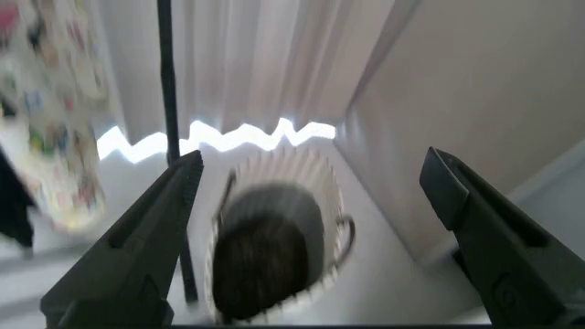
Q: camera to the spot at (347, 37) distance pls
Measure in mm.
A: 1194 mm
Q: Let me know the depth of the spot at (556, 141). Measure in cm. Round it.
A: 83 cm
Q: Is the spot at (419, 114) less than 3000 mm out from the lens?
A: yes
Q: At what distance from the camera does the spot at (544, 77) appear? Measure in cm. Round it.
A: 83 cm
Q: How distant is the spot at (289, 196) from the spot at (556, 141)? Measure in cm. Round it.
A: 80 cm
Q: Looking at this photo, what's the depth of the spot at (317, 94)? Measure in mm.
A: 1393 mm
